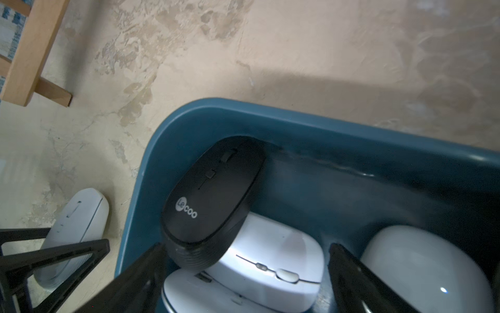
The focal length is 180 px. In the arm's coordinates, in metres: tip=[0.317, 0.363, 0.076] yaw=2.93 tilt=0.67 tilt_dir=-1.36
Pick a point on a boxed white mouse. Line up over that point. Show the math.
Boxed white mouse: at (269, 266)
Spot straight below the gripper: (263, 235)
Error right in the picture ≈ 0.005 m
Error up in the picture ≈ -0.018 m
Picture right, in the arm's axes = (cos(yaw), sin(yaw)) = (cos(2.93), sin(2.93)) = (-0.978, 0.210)
Picture up, in the arm's axes = (-sin(yaw), cos(yaw)) = (-0.210, -0.978)
Move = error right × picture right + error up × picture up = 0.005 × (-0.978, 0.210) + (-0.018) × (-0.210, -0.978) = (-0.001, 0.019) m
Target = tip + move = (0.317, 0.363) + (-0.001, 0.019) = (0.316, 0.382) m
Distance to move = √((-0.001)² + 0.019²) = 0.019 m
Lined up already (within 0.02 m)? 0.019 < 0.02, so yes
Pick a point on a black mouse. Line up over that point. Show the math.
Black mouse: at (211, 199)
Spot straight below the gripper: (263, 235)
Error right in the picture ≈ -0.030 m
Error up in the picture ≈ 0.026 m
Picture right, in the arm's axes = (cos(yaw), sin(yaw)) = (cos(2.93), sin(2.93)) = (-0.978, 0.210)
Picture up, in the arm's axes = (-sin(yaw), cos(yaw)) = (-0.210, -0.978)
Move = error right × picture right + error up × picture up = -0.030 × (-0.978, 0.210) + 0.026 × (-0.210, -0.978) = (0.024, -0.032) m
Target = tip + move = (0.317, 0.363) + (0.024, -0.032) = (0.341, 0.331) m
Distance to move = √(0.024² + (-0.032)²) = 0.040 m
Lined up already (within 0.02 m)? 0.040 ≥ 0.02, so no
